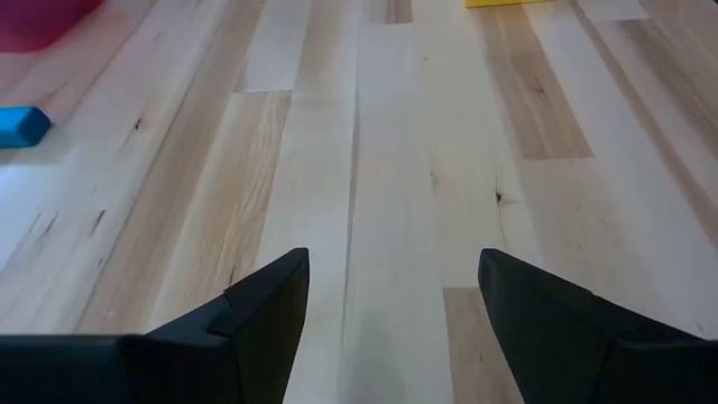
Tell me if the red block at (36, 20) is up or down from the blue block at (26, 124) in this photo. up
Are the robot's fingers to the left of the blue block at (26, 124)? no
To line up with the red block at (36, 20), should the gripper head left or head right? left
